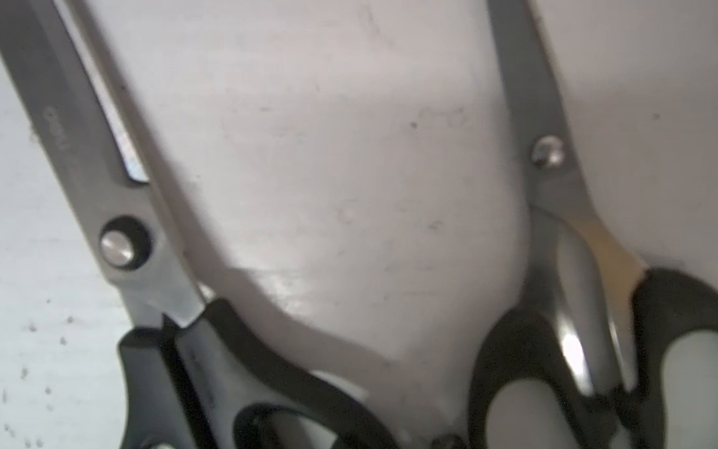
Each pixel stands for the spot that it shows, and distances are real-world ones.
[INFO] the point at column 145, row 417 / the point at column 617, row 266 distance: 9.5 centimeters
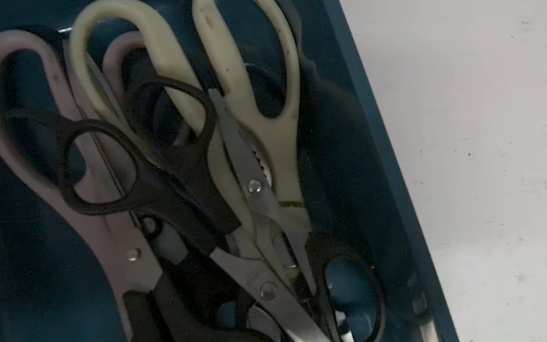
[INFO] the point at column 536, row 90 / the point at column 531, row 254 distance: 8.7 centimeters
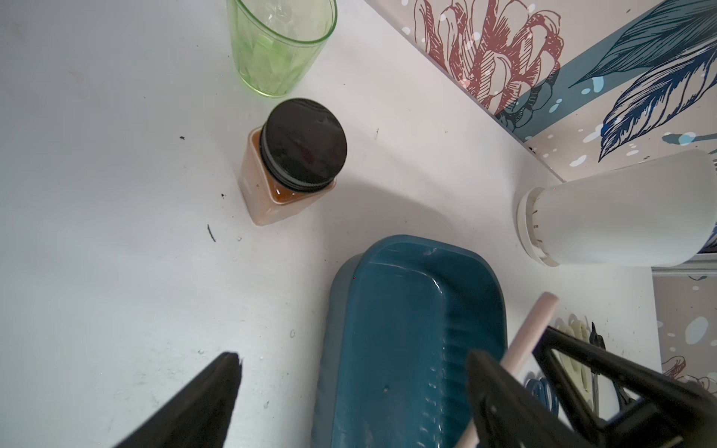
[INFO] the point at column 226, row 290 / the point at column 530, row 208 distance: 40.7 centimeters
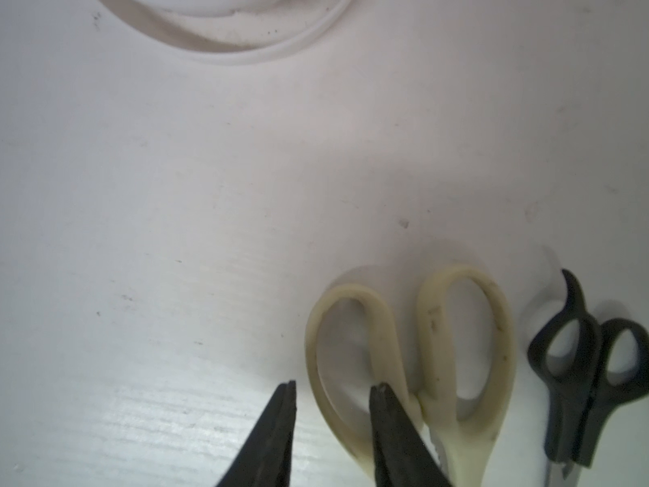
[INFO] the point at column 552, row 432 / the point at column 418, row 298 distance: 7.9 centimeters
